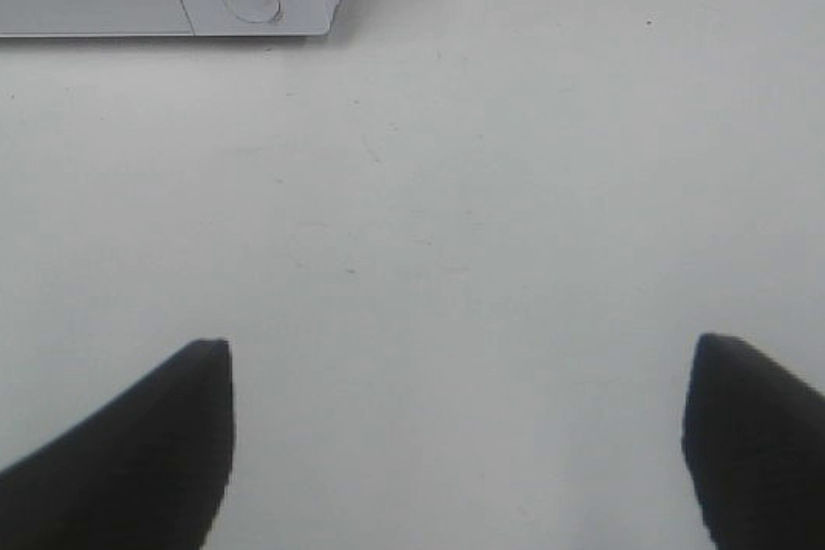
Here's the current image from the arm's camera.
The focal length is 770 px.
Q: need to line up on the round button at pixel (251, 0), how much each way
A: Before approaching the round button at pixel (251, 0), the arm must first move 0.126 meters left and 0.008 meters up.
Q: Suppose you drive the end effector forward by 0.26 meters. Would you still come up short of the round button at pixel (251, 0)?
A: yes
